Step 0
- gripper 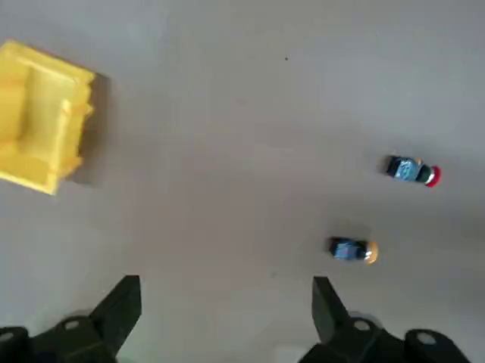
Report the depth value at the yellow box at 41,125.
Around 17.9 in
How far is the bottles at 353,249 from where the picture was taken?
Around 21.2 in
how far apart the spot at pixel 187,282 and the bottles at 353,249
Around 12.7 in
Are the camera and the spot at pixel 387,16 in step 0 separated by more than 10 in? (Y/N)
Y
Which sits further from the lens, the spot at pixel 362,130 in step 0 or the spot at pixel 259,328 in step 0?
The spot at pixel 259,328 in step 0
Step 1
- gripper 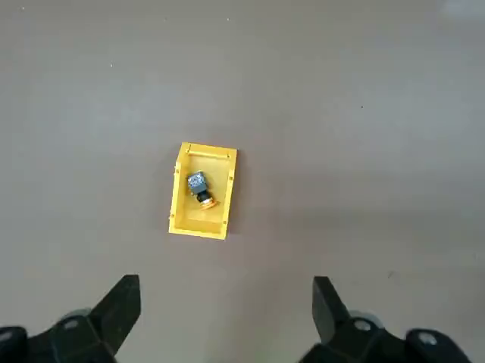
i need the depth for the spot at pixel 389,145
Around 25.5 in
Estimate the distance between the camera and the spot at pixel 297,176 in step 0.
Around 20.0 in
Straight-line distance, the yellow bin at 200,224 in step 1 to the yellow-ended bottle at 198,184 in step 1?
Around 3.5 in
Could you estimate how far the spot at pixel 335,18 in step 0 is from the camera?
Around 16.9 in
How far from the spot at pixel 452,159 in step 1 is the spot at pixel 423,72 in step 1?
Around 8.0 in
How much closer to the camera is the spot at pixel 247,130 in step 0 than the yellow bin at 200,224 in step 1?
6.1 in
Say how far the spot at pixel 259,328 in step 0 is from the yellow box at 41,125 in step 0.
Around 21.8 in
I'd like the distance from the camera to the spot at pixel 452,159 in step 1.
Around 25.8 in
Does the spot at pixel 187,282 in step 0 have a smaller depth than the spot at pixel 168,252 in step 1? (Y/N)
Y
